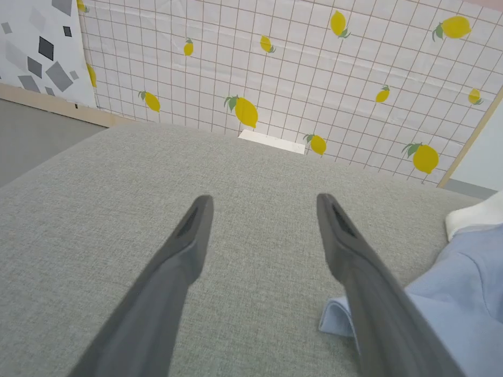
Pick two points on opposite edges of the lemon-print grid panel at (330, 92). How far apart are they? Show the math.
Actual size ~ 127.7 cm
Edge pixels: (94, 92), (497, 92)
Apparent size = 497 - 94 = 403 px
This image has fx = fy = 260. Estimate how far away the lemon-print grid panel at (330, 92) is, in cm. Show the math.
Depth = focal length * actual size / apparent size = 260 * 127.7 / 403 = 82.4 cm
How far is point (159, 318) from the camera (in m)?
0.06
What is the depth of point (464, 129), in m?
0.74
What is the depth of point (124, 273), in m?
0.18
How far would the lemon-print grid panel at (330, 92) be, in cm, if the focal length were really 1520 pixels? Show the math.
Depth = focal length * actual size / apparent size = 1520 * 127.7 / 403 = 481.6 cm
